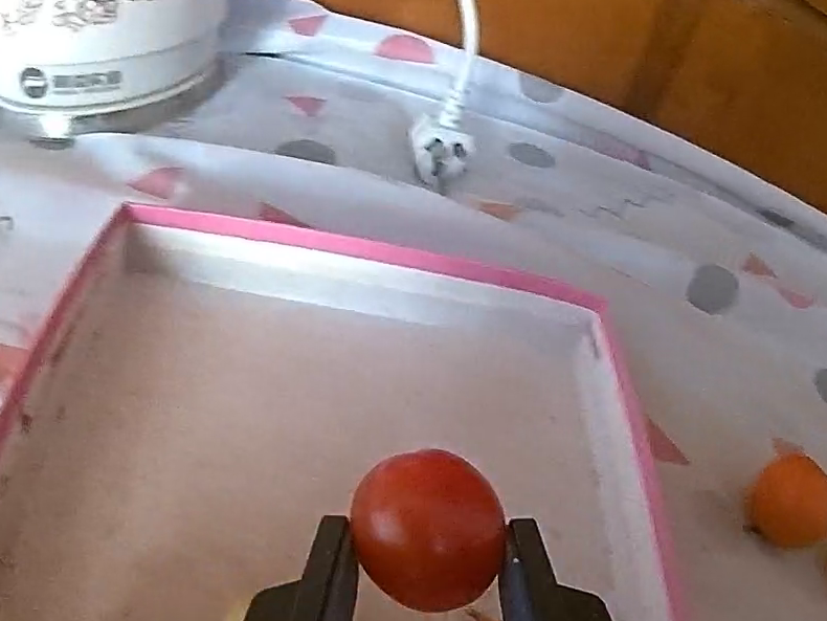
1. At what distance from the camera does the red tomato appear?
4.2 inches
2. How wide does the hand have to open to take the red tomato?
1.1 inches
